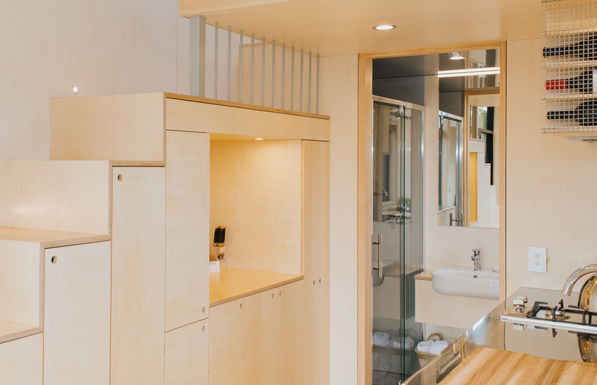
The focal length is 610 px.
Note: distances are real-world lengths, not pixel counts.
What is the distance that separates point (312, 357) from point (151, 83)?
1.70 m

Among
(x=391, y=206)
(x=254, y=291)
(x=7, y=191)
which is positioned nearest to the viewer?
(x=7, y=191)

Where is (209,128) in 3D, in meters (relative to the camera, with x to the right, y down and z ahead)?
(-0.36, -0.26, 2.43)

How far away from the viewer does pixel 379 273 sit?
4035 mm

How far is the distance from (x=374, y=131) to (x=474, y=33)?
1.23m

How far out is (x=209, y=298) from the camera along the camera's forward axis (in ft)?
8.35

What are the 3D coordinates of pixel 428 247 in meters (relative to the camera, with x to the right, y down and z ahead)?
(1.00, 0.42, 4.85)

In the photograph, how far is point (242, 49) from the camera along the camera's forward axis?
3443mm

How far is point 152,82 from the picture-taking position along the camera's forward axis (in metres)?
3.06

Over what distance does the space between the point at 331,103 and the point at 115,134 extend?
1578mm

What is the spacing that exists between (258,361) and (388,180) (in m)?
1.80

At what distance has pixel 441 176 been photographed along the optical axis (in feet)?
15.9

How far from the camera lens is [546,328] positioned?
2.34 meters

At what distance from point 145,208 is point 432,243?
3166 millimetres

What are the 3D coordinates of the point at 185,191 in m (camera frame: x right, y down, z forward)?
(-0.44, 0.00, 2.33)

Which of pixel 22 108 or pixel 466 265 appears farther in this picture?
pixel 466 265

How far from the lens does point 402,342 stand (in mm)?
4330

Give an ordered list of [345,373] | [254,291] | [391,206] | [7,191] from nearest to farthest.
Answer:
[7,191], [254,291], [345,373], [391,206]

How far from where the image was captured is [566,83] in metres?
1.95

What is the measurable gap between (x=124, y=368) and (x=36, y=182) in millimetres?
708

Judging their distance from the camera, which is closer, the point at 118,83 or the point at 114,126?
the point at 114,126

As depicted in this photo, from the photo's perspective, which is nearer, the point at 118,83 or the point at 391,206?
the point at 118,83

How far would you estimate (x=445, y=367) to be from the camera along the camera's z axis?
6.21ft
